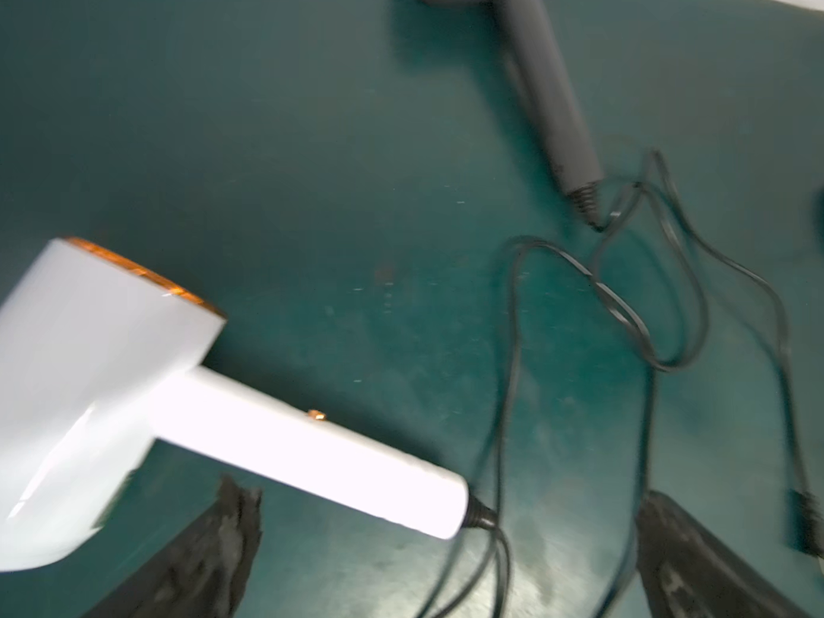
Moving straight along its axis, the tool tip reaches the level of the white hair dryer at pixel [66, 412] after 5 centimetres.
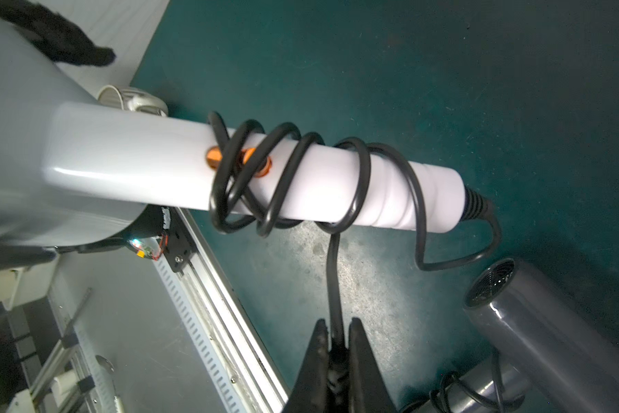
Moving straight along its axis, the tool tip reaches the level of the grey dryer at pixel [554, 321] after 6 centimetres.
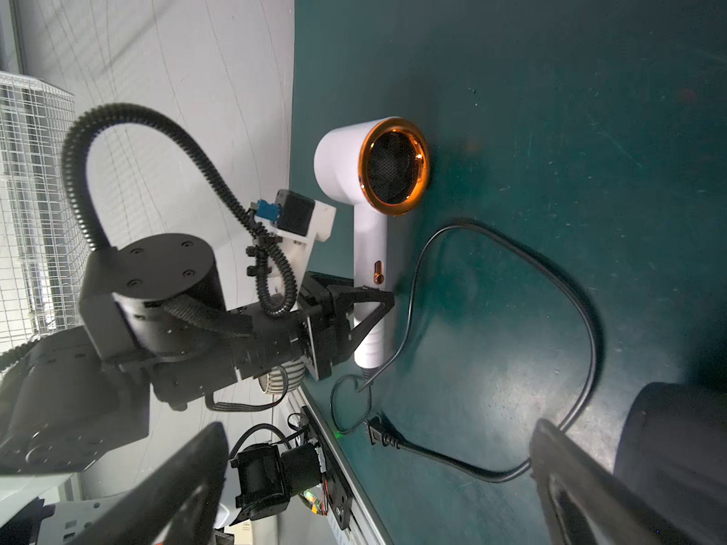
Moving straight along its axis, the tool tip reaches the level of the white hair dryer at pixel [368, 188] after 18 centimetres.
